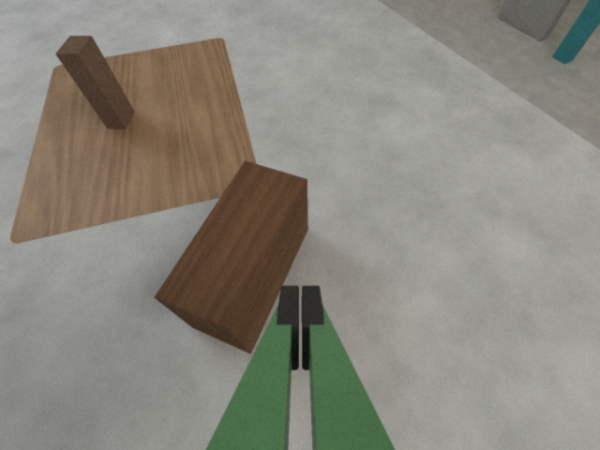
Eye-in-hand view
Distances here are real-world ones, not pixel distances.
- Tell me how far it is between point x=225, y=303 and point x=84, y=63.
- 0.247 meters
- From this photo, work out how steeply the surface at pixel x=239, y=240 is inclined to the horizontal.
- 0°
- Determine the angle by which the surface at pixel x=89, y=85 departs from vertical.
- 0°
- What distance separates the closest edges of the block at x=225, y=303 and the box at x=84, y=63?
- 0.177 meters
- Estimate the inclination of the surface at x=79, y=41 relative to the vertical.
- 89°
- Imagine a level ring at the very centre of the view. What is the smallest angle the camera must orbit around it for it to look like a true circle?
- 32°
